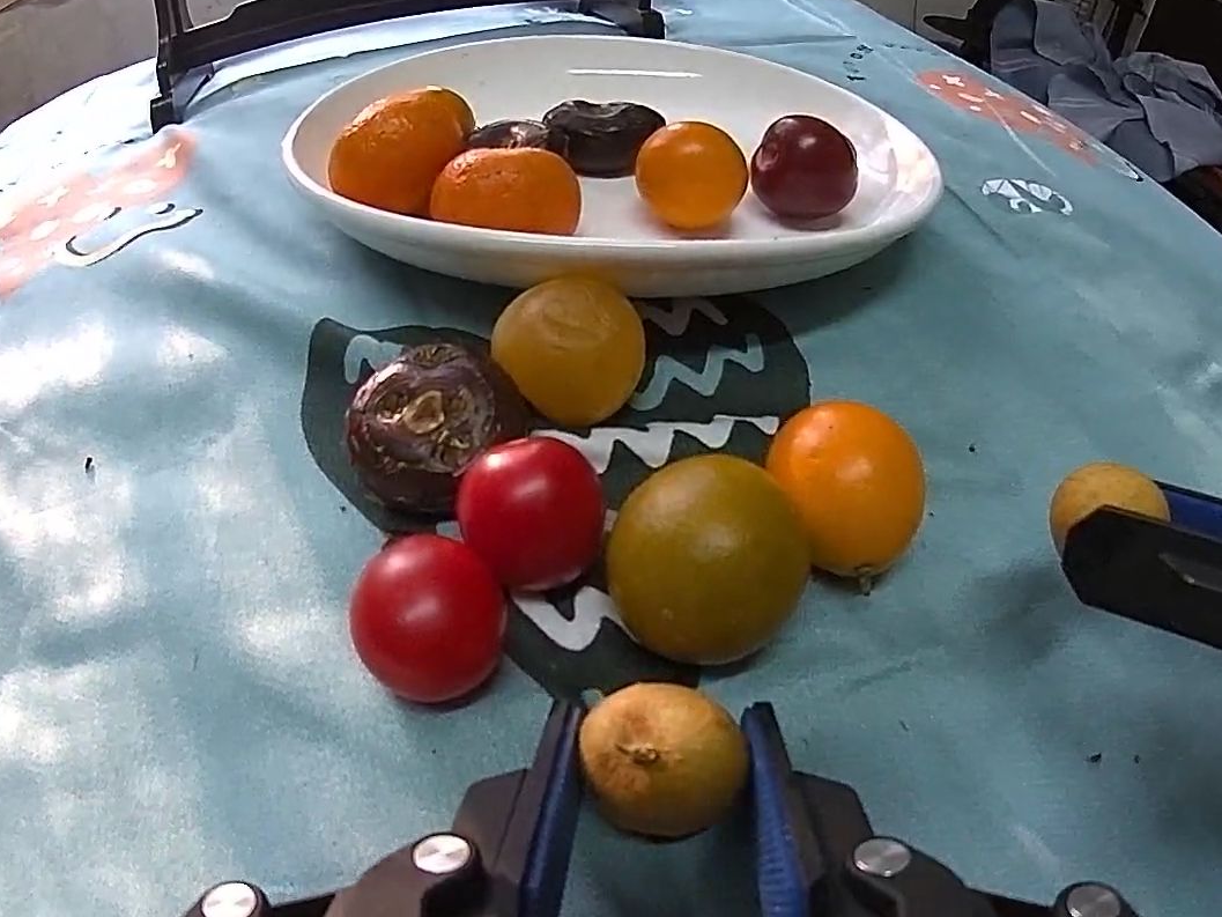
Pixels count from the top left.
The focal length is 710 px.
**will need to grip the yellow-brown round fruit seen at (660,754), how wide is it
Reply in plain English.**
2.5 cm

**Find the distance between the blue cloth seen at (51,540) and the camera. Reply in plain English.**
It's roughly 14.0 cm from the lens.

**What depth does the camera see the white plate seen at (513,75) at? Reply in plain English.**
The white plate seen at (513,75) sits about 30.2 cm away.

